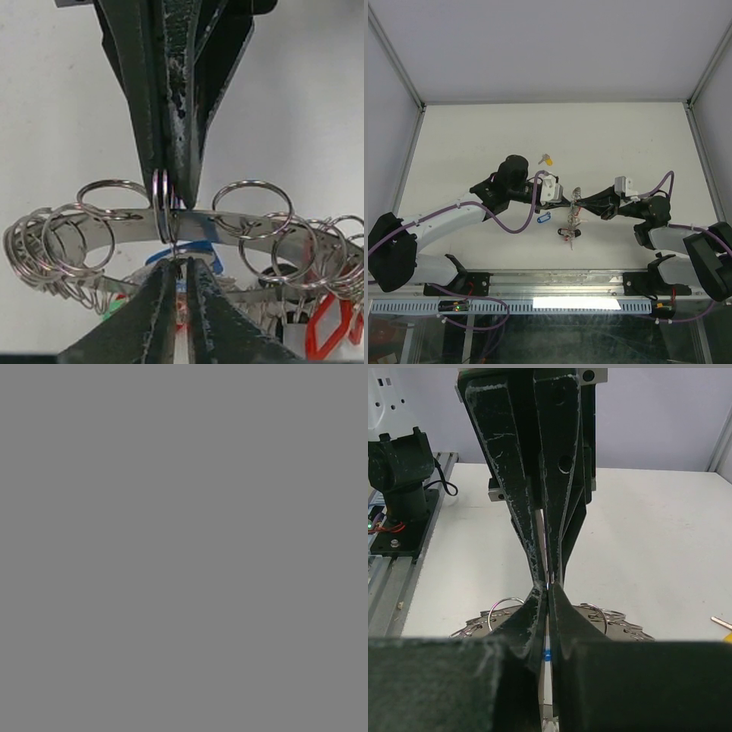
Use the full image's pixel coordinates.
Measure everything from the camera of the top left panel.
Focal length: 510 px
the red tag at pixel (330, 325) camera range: 28.4 cm
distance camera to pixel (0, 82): 42.2 cm
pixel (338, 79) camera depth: 35.4 cm
